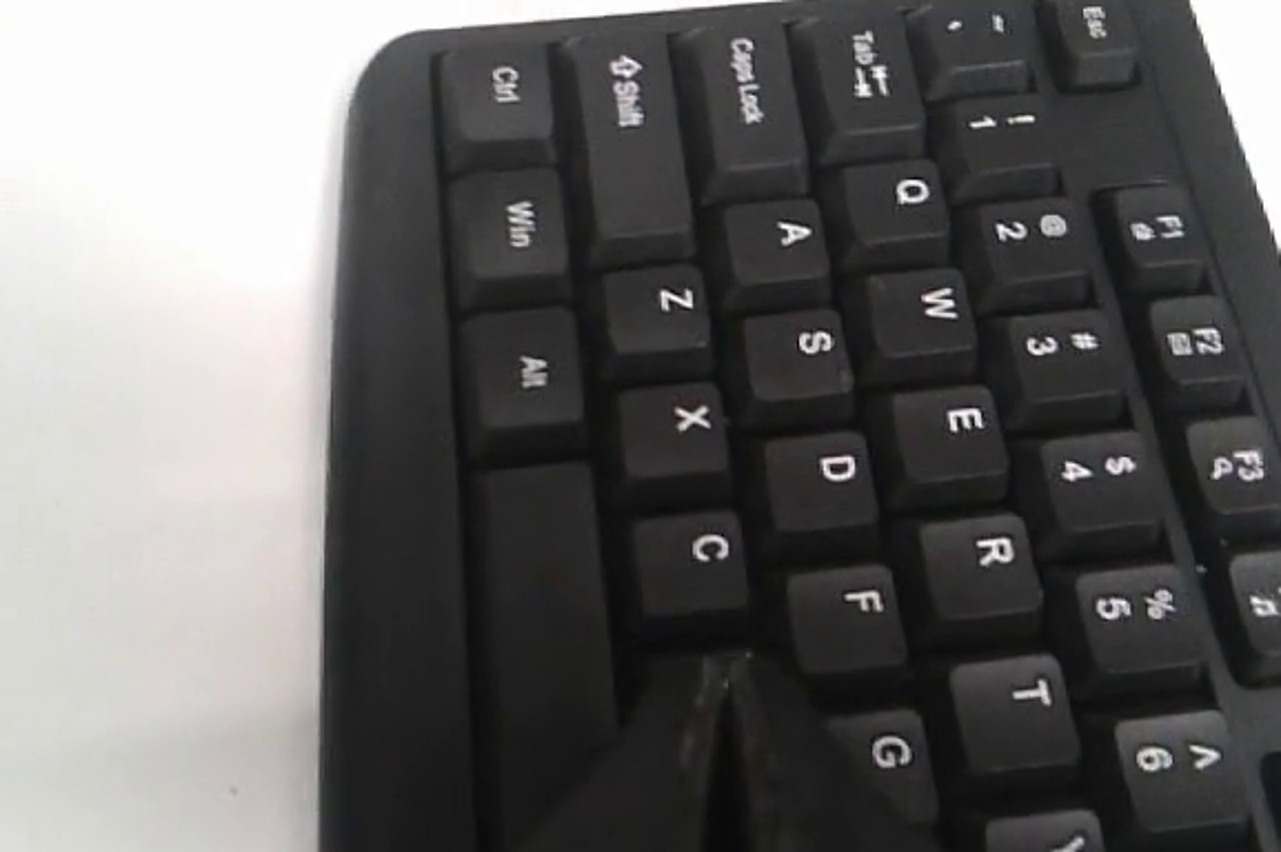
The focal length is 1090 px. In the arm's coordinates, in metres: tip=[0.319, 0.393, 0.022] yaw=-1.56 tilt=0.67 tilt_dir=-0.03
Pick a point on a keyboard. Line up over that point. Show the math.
Keyboard: at (842, 467)
Spot straight below the gripper: (715, 800)
Gap right in the image ≈ 0.016 m
Gap up in the image ≈ 0.044 m
Image right, in the arm's axes = (cos(yaw), sin(yaw)) = (cos(-1.56), sin(-1.56)) = (0.011, -1.000)
Image up, in the arm's axes = (-sin(yaw), cos(yaw)) = (1.000, 0.011)
Move = gap right × image right + gap up × image up = 0.016 × (0.011, -1.000) + 0.044 × (1.000, 0.011) = (0.044, -0.016) m
Target = tip + move = (0.319, 0.393) + (0.044, -0.016) = (0.363, 0.377) m
Distance to move = √(0.044² + (-0.016)²) = 0.047 m
Already lined up (within 0.02 m)? 0.047 ≥ 0.02, so no
